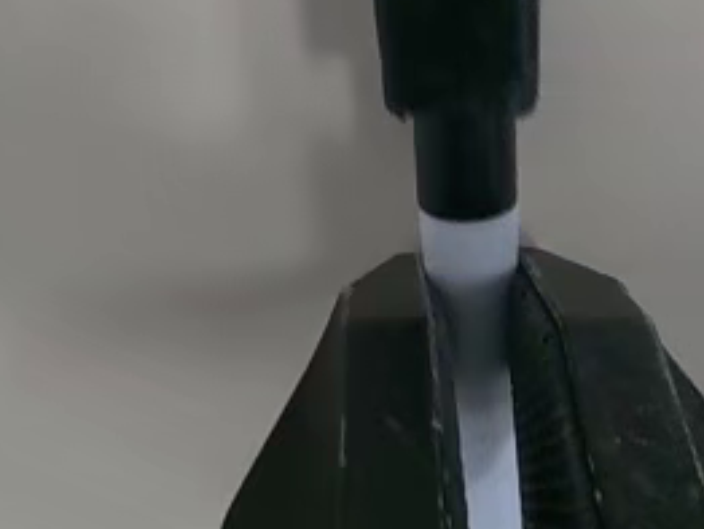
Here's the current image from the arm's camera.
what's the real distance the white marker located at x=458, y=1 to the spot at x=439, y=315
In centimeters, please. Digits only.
2.8

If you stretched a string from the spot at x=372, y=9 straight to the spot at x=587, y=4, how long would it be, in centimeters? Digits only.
1.7

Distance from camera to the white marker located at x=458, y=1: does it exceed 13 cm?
no

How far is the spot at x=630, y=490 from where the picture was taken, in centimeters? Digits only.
6.6

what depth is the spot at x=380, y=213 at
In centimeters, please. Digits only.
9.4

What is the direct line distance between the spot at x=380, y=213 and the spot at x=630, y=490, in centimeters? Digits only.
3.7

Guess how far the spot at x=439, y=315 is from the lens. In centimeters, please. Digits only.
9.3

